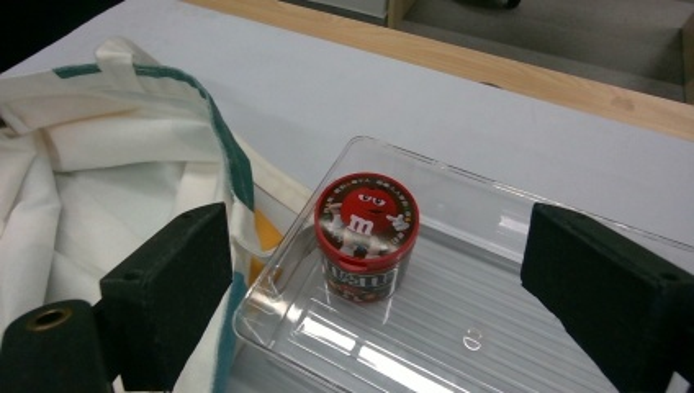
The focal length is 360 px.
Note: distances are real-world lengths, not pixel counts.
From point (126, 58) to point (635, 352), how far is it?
1.015 ft

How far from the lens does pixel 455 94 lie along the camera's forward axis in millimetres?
400

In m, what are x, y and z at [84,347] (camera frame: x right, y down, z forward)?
(-0.038, 0.022, 0.052)

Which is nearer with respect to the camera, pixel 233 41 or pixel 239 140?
pixel 239 140

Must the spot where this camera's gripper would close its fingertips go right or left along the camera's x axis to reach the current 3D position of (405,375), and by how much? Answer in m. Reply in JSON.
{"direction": "right", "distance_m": 0.030}

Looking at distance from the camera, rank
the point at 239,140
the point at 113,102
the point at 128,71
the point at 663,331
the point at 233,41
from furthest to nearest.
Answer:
the point at 233,41
the point at 239,140
the point at 113,102
the point at 128,71
the point at 663,331

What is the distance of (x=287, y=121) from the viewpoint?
14.89 inches

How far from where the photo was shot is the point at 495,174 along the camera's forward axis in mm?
333

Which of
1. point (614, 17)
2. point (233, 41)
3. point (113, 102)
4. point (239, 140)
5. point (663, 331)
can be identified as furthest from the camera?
point (614, 17)

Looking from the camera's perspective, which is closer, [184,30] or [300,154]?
[300,154]

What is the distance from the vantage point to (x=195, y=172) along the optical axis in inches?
11.61

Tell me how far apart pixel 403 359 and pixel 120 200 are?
0.278 m

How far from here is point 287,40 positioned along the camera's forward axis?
0.465 m

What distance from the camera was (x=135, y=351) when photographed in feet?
0.203

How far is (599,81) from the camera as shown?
1301mm

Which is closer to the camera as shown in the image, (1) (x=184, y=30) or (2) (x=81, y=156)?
(2) (x=81, y=156)

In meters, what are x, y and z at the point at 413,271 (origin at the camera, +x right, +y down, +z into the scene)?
(0.052, 0.059, 0.279)

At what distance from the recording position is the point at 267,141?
0.362m

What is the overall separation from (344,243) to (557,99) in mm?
356

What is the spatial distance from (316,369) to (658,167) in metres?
0.359

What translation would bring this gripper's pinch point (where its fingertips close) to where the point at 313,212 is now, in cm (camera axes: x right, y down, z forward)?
(-3.0, 0.4, 11.8)

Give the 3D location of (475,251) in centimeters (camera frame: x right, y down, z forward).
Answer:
(10.4, 4.5, 28.8)

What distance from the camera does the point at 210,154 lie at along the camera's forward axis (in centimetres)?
28.2

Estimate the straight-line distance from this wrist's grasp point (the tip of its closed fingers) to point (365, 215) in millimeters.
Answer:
103

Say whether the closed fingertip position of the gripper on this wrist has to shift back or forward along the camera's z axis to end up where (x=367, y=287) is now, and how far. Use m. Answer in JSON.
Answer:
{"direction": "forward", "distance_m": 0.120}

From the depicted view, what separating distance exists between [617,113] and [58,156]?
0.580 meters

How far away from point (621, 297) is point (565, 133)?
1.149 ft
